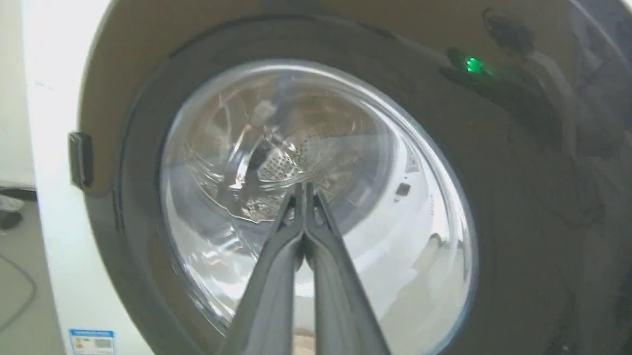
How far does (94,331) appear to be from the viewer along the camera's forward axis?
17.23 inches

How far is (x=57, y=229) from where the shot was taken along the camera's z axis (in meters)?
0.337

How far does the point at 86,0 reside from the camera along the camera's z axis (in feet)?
0.773

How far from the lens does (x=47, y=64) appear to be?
0.836 ft

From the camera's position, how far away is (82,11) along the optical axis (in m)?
0.239

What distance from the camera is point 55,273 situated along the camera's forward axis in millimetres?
370

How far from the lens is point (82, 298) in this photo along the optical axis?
401mm

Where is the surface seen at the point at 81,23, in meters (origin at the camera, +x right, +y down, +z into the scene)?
(-0.230, -0.152, 0.243)

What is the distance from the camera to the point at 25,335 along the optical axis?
467 mm

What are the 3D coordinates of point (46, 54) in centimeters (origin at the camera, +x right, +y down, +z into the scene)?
(-27.7, -12.7, 25.1)

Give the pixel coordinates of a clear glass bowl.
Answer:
(370, 254)
